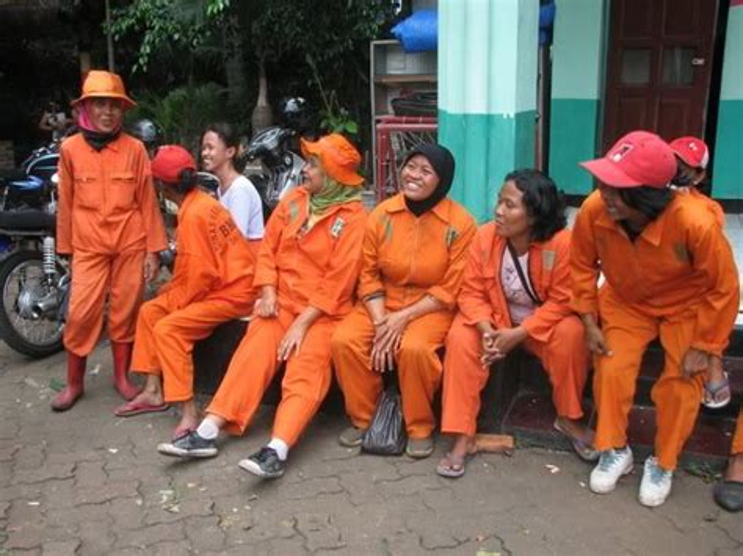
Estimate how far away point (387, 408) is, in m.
3.662
